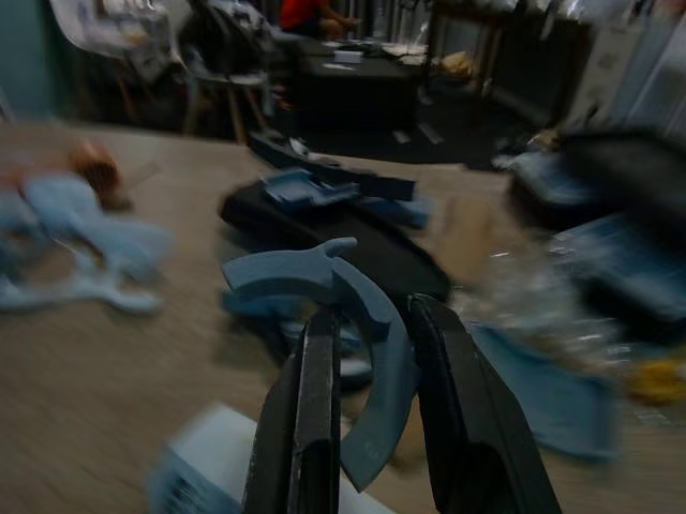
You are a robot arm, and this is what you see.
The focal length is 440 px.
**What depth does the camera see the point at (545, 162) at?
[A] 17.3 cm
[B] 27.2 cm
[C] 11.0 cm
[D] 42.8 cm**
D

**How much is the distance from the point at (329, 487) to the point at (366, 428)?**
2.3 cm

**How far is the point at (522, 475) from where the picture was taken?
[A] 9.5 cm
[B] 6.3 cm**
B

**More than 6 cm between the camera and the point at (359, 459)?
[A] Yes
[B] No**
A

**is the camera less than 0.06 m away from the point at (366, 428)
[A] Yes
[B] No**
B

